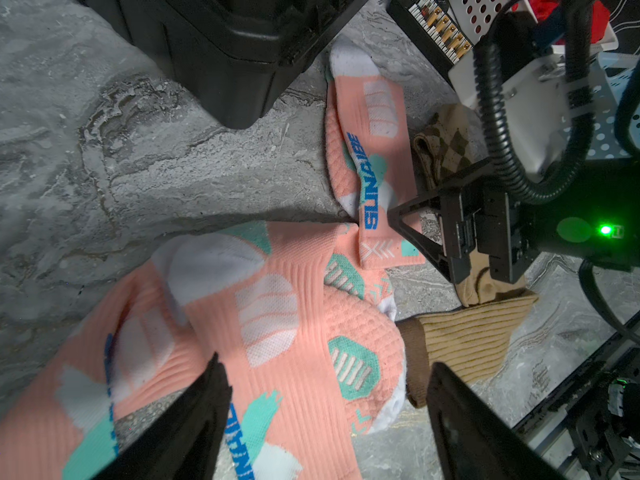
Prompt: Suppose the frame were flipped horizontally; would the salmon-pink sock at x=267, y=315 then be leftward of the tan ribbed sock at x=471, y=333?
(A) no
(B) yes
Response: (A)

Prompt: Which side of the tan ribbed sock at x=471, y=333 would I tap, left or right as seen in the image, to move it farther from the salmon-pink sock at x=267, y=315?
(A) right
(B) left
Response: (B)

